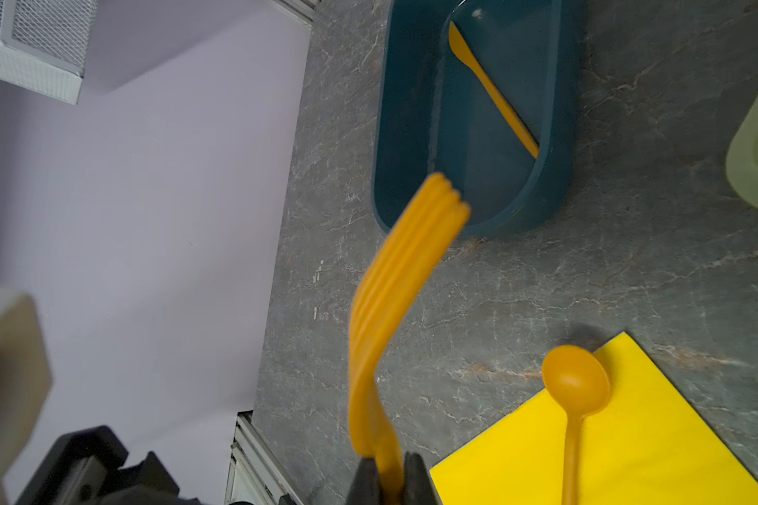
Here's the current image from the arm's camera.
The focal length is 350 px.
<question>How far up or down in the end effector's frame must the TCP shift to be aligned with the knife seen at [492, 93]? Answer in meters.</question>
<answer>Go 0.08 m up.</answer>
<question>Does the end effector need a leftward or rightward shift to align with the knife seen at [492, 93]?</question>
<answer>Pretty sure it's right.</answer>
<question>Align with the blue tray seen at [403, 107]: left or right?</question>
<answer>Should be right.</answer>
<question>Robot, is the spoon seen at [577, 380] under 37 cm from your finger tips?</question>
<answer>yes</answer>
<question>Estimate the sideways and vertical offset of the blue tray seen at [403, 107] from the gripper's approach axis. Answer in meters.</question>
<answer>Go 0.02 m right and 0.07 m up.</answer>
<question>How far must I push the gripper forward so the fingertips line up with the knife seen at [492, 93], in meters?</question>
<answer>Close to 0.28 m.</answer>
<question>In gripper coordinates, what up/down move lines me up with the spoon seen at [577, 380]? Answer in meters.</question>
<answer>Move 0.07 m down.</answer>
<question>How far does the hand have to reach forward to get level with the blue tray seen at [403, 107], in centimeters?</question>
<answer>The blue tray seen at [403, 107]: 31 cm.</answer>
